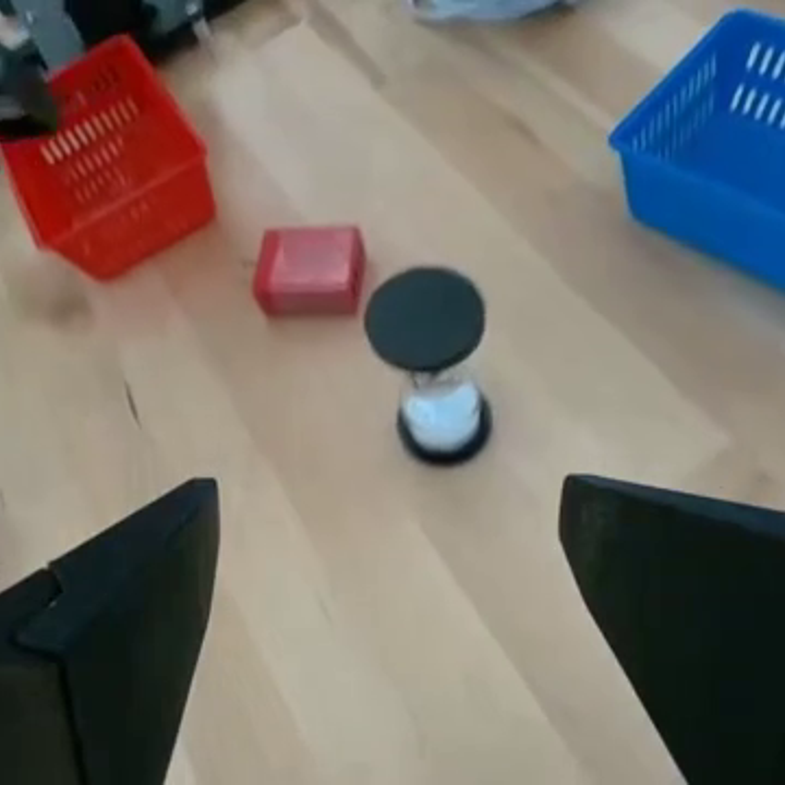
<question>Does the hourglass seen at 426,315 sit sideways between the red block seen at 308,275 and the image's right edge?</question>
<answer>yes</answer>
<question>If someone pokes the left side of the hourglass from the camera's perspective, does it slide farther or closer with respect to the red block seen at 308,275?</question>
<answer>farther</answer>
